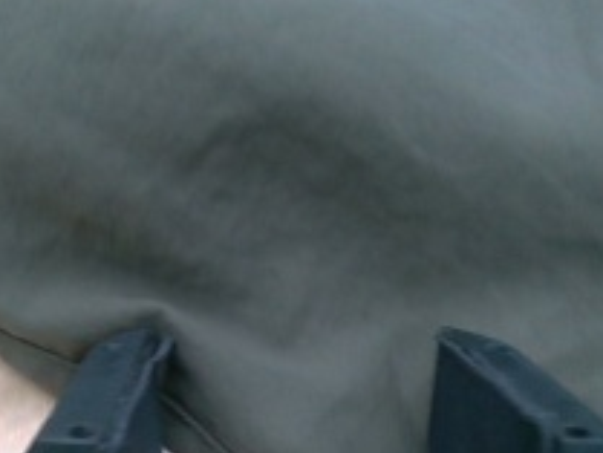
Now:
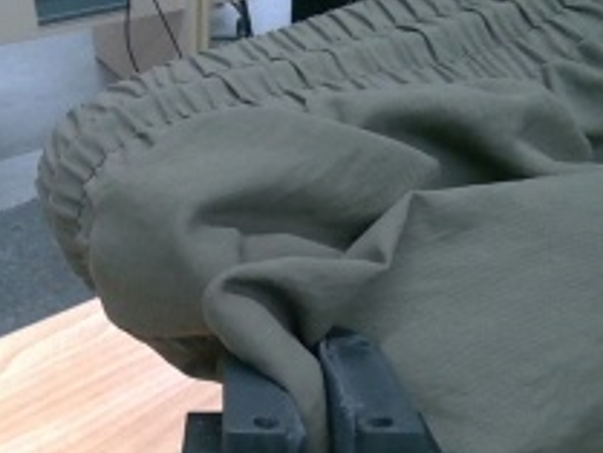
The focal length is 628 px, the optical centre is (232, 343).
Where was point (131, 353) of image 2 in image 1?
out of view
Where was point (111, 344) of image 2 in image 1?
out of view
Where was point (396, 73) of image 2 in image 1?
out of view
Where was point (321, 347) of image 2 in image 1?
on the gripper
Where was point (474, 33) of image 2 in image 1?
out of view
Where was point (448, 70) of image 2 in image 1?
out of view
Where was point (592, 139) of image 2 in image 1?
out of view
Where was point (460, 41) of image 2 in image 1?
out of view
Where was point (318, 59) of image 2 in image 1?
out of view
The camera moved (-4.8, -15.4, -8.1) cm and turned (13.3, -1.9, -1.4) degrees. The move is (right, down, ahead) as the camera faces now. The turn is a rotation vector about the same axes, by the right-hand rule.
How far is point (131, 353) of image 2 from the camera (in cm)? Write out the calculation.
In image 1: out of view, so can't triangulate
Estimated depth ≈ 35.4 cm
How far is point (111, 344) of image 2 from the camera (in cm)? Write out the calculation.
In image 1: out of view, so can't triangulate
Estimated depth ≈ 35.7 cm
